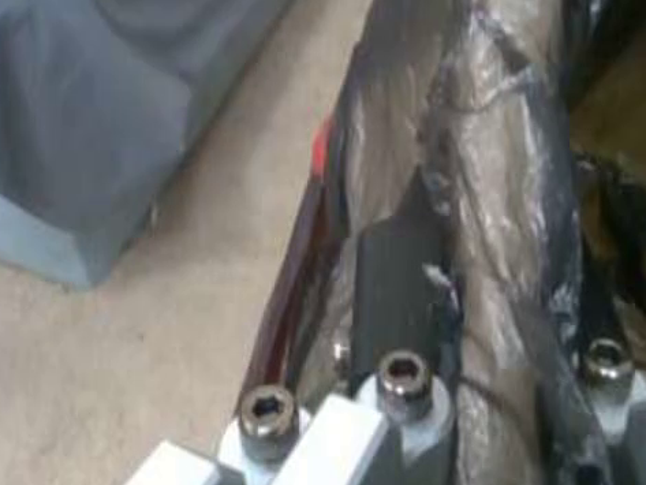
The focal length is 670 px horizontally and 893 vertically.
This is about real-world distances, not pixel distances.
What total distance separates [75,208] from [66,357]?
13.4 cm

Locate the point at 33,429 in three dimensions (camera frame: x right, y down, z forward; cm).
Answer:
(-25.8, 12.6, 62.8)

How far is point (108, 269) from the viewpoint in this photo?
0.73m

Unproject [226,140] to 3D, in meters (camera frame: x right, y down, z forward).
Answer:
(-0.116, -0.095, 0.836)

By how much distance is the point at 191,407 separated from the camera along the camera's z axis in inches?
24.34

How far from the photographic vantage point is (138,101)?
58.5 cm

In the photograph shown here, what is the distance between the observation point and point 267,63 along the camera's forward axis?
91.9 cm

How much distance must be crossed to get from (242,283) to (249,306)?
2.9 cm

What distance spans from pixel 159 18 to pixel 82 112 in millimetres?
115

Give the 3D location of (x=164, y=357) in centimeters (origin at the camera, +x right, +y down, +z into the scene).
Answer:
(-14.8, 8.2, 65.7)

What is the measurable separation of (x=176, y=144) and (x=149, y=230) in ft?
0.56

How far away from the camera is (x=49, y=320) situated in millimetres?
701

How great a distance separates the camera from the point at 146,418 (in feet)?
2.03

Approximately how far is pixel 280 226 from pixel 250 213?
4.0 cm

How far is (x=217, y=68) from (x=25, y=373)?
309 millimetres

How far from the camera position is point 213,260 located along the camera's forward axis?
72.4 cm

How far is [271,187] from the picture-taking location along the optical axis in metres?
0.78

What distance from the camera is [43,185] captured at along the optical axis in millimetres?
570
